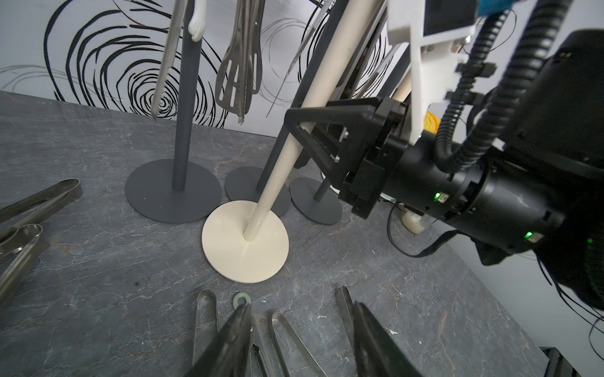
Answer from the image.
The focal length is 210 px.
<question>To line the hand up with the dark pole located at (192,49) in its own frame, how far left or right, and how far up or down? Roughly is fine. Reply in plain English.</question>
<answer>In the gripper frame, pointing the fingers straight at the dark pole located at (192,49) calls for a shift of 117 mm left and 113 mm up.</answer>
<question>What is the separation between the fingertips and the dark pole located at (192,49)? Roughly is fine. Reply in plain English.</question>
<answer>The dark pole located at (192,49) is located 263 mm from the end effector's fingertips.</answer>
